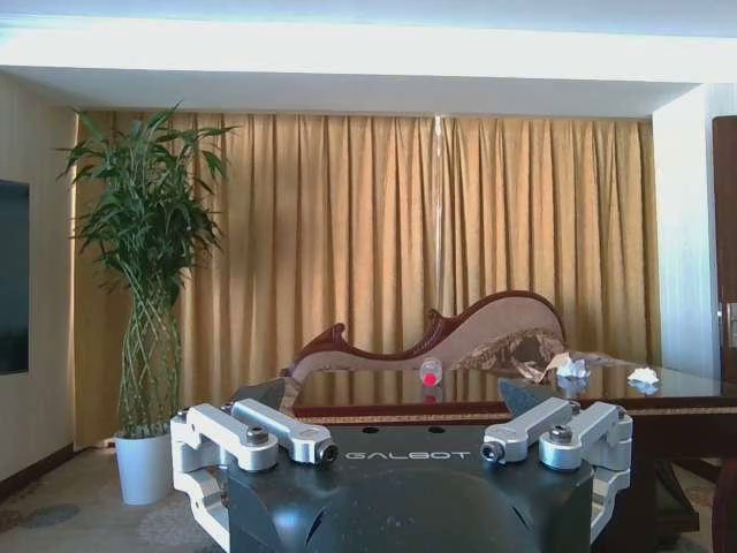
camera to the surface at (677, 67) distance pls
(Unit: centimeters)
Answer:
approx. 256.5 centimeters
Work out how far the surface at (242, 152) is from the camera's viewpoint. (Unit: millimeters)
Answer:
approx. 3199 millimeters
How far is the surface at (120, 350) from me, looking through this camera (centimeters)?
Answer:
approx. 311.2 centimeters
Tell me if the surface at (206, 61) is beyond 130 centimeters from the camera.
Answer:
yes
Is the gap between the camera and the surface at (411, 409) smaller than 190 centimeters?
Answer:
yes
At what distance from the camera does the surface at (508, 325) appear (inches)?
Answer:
approx. 104.4 inches
